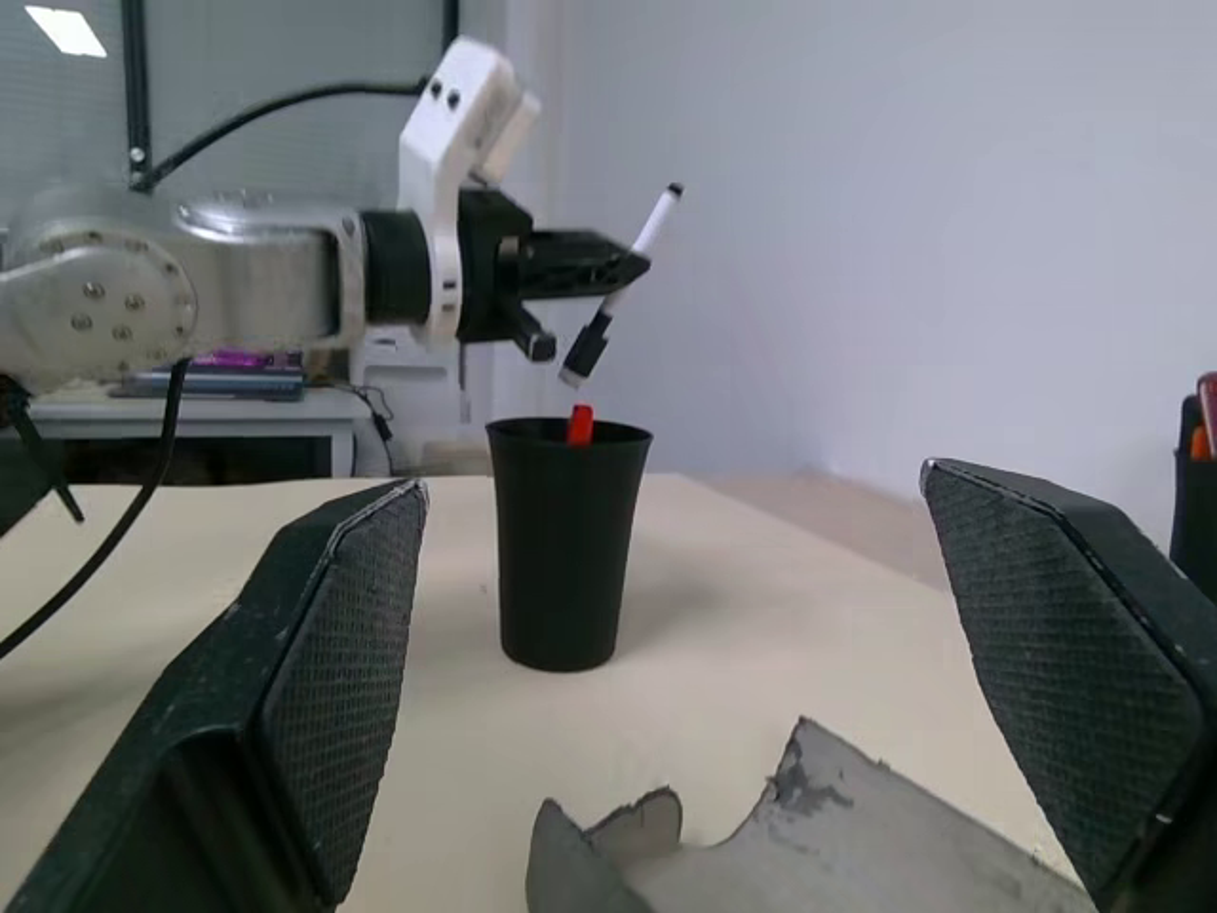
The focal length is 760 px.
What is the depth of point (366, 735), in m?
0.08
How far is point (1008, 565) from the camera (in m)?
0.08
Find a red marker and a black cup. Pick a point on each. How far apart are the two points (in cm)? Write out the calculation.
Red marker: pixel (580, 419), depth ≈ 33.2 cm
Black cup: pixel (556, 613), depth ≈ 35.9 cm
Difference in the image plane ≈ 9.2 cm
Depth difference = 35.9 - 33.2 = 2.7 cm
Distance = sqrt(difference in the image plane^2 + depth difference^2) = sqrt(9.2^2 + 2.7^2) = 9.6 cm
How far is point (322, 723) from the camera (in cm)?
6.6
